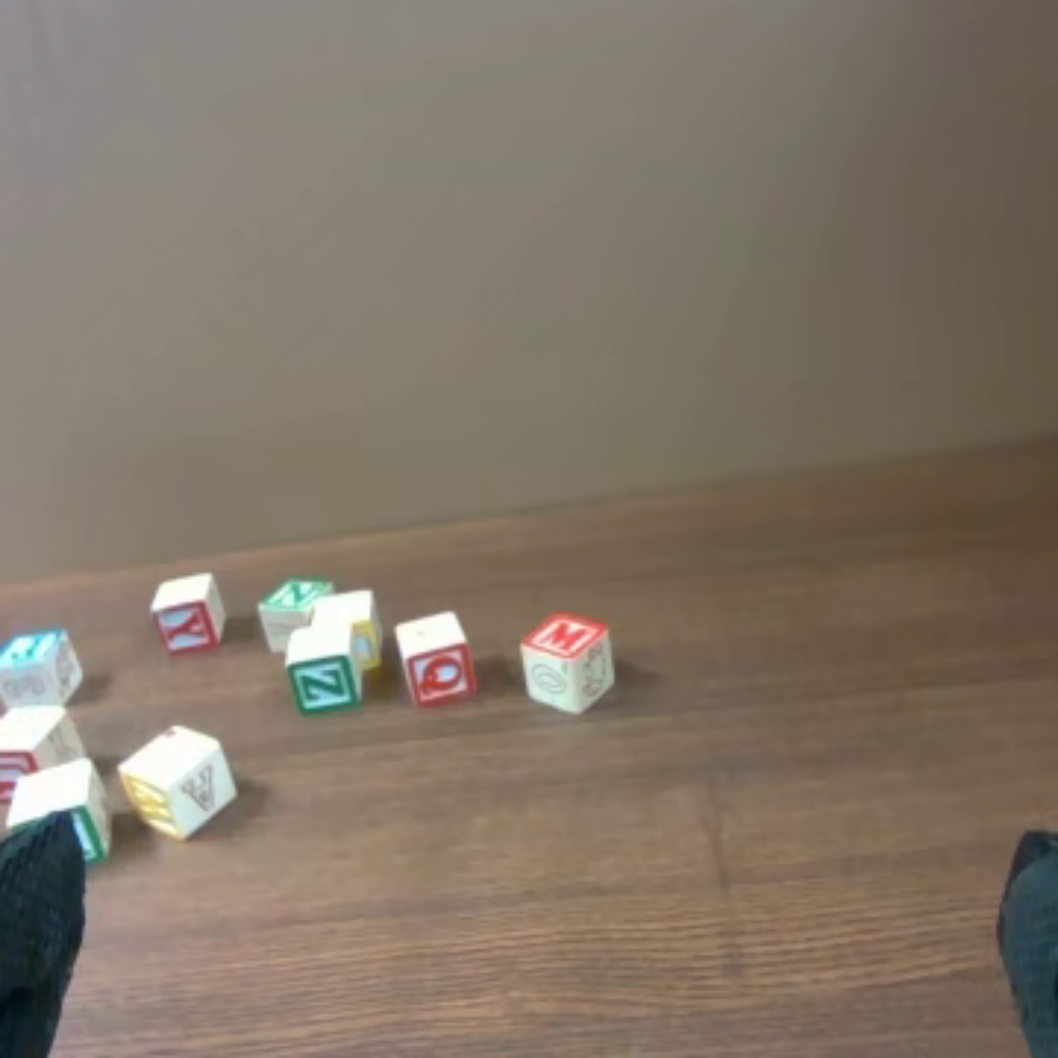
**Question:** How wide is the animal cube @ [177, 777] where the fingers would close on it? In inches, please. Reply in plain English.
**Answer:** To fit around the animal cube @ [177, 777], the fingers should spread 1.6 in.

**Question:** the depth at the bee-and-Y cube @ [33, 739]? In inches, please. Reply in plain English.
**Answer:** The camera is separated from the bee-and-Y cube @ [33, 739] by 16.4 in.

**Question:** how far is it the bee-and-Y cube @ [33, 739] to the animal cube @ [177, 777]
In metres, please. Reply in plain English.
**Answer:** The estimated distance from the animal cube @ [177, 777] to the bee-and-Y cube @ [33, 739] is 0.085 m.

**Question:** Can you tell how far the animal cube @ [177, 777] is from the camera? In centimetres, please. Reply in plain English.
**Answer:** The camera sees the animal cube @ [177, 777] at a depth of 38.1 cm.

